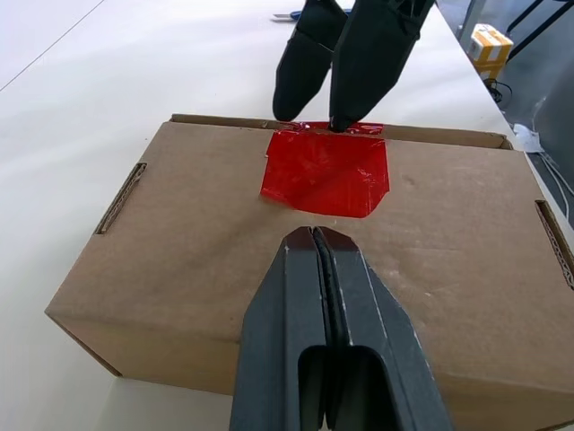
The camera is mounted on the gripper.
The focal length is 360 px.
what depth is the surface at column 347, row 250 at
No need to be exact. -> ~0.08 metres
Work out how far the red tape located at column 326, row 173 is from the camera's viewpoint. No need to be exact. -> ~0.13 metres
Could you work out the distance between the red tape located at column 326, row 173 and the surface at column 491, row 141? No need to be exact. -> ~0.07 metres
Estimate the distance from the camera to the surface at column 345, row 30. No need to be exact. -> ~0.12 metres
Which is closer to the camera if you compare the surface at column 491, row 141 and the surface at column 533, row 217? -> The surface at column 533, row 217
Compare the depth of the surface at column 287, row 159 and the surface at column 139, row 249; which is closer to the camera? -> The surface at column 139, row 249
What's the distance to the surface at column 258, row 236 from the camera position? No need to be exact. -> ~0.11 metres
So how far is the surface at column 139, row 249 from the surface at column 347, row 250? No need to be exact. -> ~0.06 metres
